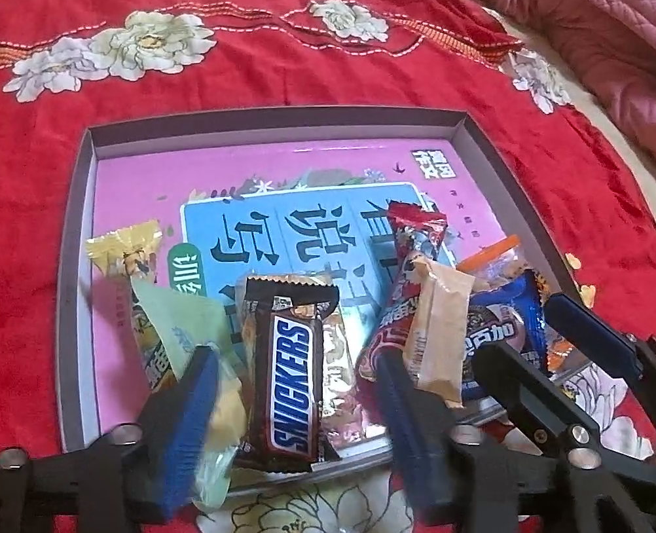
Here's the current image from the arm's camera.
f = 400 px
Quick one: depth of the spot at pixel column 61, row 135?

23.7 cm or so.

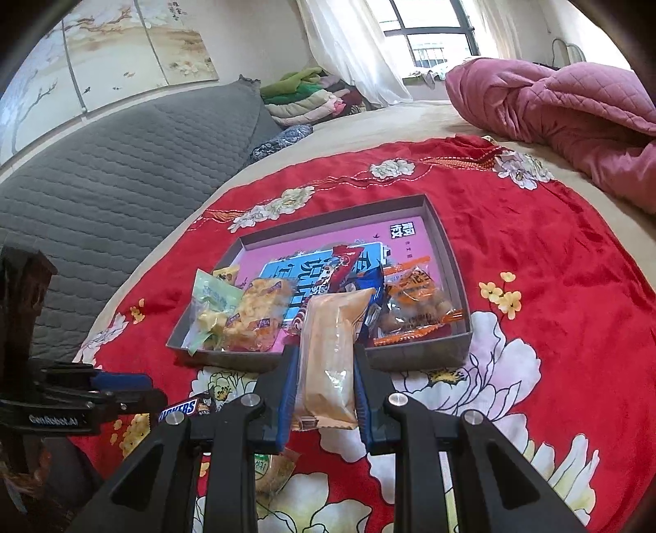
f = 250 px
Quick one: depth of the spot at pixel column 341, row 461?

13.6 cm or so.

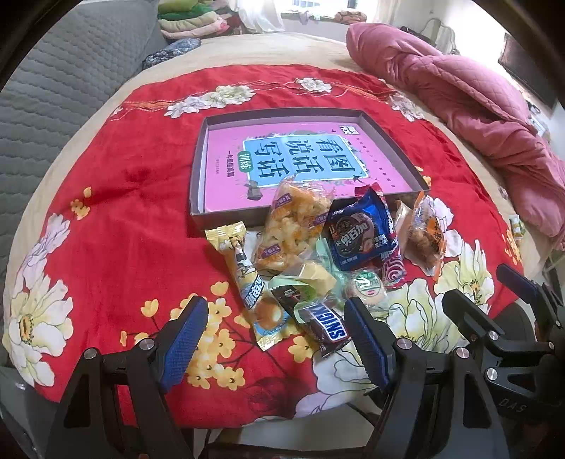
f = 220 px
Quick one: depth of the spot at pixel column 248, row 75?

46.8 cm or so.

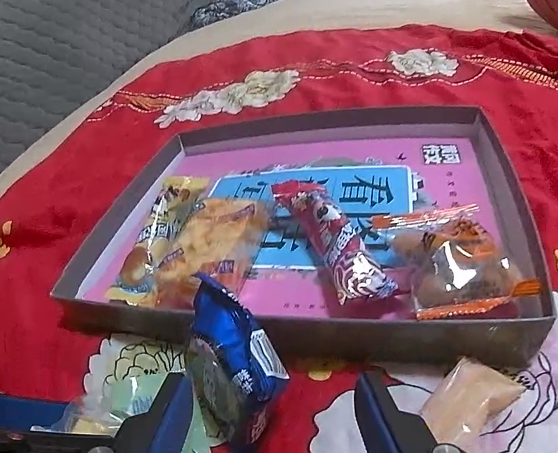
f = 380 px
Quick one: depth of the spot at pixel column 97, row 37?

84.5 cm or so.

